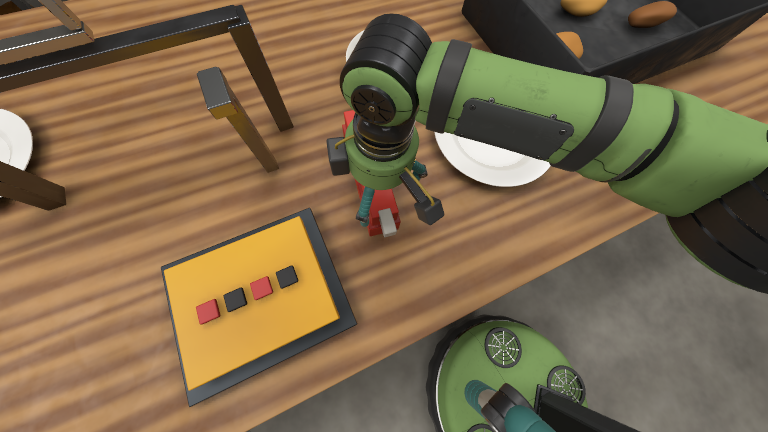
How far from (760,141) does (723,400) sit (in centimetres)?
185.7

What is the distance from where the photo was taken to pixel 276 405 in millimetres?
405

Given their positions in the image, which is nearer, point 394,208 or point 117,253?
point 394,208

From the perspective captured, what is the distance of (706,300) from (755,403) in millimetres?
436

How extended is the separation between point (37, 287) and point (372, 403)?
1092mm

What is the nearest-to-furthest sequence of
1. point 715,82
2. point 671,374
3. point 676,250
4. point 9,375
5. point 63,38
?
point 63,38, point 9,375, point 715,82, point 671,374, point 676,250

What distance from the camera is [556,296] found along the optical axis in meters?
1.313

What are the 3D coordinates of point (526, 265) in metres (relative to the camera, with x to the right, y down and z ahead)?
(0.259, 0.090, 0.492)

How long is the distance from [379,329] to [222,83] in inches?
16.21

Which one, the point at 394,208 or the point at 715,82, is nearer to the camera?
the point at 394,208

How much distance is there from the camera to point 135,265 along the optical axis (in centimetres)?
46.3

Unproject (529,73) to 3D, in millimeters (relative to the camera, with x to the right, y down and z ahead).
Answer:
(97, -95, 181)

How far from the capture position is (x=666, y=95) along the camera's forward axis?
168 millimetres

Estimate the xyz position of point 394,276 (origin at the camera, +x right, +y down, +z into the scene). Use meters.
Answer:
(0.018, 0.106, 0.475)

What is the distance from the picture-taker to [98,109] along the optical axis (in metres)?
0.565

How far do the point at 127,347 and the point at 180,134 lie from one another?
39.4cm

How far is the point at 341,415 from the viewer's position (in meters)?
1.115

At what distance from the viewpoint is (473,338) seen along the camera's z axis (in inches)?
40.28

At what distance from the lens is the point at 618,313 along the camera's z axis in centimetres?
129.8

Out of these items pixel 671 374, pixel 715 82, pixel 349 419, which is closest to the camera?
pixel 715 82

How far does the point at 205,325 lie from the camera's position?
39.6 cm

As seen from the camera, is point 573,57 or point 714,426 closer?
point 573,57

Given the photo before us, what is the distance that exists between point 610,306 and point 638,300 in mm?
152
